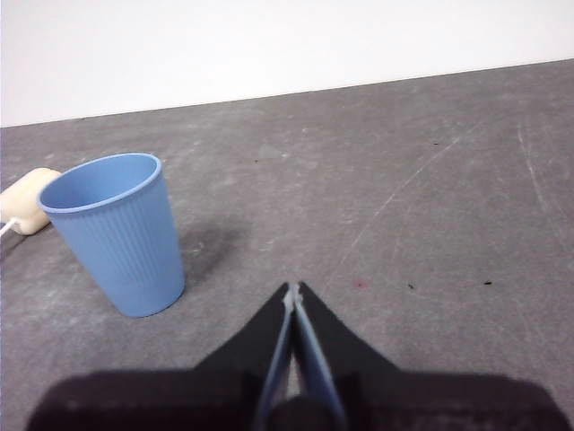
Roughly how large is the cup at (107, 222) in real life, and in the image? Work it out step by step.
Physical span ≈ 12.2 cm
Endpoints: (94, 160), (128, 315)
Span in the image = √((128 − 94)² + (315 − 160)²) = 159 px
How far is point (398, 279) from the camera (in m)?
0.302
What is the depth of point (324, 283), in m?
0.311
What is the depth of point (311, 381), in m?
0.095
